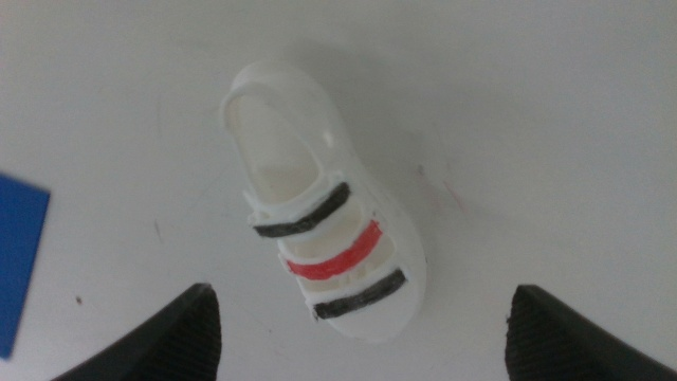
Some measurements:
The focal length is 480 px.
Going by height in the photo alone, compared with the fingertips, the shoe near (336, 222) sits higher.
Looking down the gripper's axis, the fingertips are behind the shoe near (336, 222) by 7.4 cm.
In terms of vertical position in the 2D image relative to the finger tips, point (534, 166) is further up.
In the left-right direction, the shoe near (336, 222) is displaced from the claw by 0.8 cm to the left.
